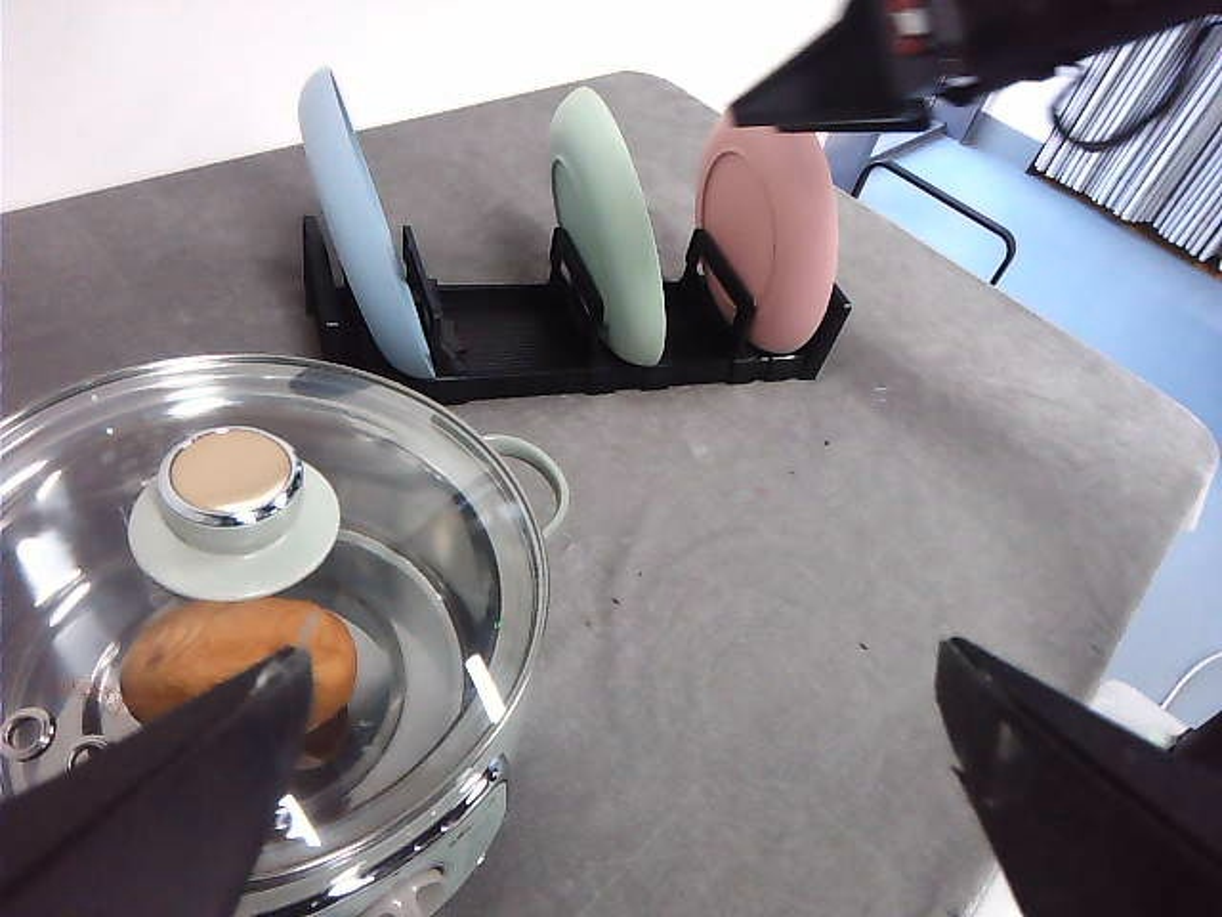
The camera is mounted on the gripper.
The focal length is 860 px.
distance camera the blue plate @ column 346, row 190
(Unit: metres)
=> The camera is 0.490 metres from the blue plate @ column 346, row 190.
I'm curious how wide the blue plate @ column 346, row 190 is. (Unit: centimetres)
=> Something like 3.1 centimetres.
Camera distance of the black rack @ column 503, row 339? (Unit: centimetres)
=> Close to 69.3 centimetres.
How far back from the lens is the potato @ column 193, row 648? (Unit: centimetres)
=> Roughly 35.5 centimetres.
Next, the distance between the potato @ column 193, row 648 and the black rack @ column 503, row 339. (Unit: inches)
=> approx 15.2 inches
